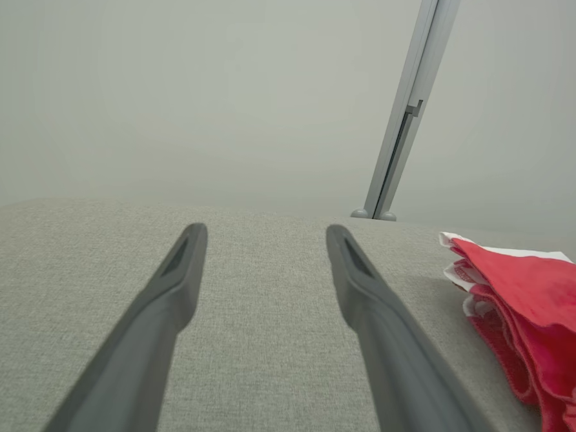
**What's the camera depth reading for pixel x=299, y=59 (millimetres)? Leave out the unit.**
607

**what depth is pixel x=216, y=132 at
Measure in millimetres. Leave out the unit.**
668

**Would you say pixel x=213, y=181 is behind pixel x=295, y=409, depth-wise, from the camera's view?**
Yes.

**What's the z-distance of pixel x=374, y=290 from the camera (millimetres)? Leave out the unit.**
77

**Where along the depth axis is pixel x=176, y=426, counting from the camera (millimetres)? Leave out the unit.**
178

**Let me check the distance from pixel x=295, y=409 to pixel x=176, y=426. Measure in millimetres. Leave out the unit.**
71

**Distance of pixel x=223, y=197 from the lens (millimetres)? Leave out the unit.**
741

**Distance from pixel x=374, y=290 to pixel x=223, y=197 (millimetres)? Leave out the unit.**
689

